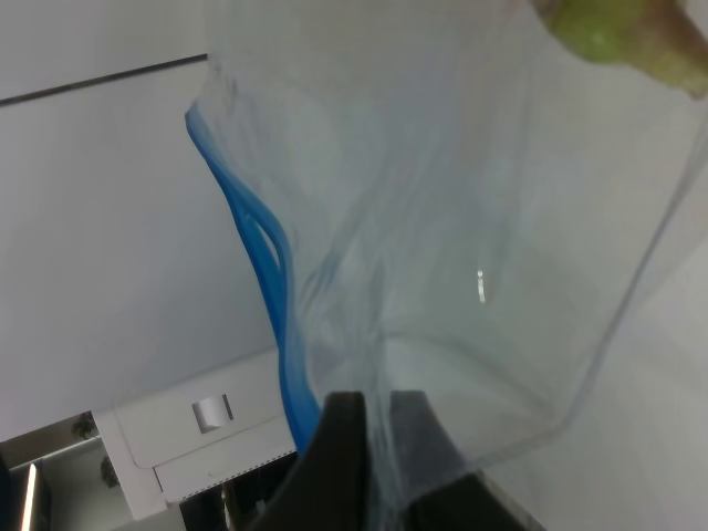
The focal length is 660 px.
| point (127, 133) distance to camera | 730 mm |
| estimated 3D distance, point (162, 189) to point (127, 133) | 73 mm |
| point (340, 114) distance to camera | 435 mm |
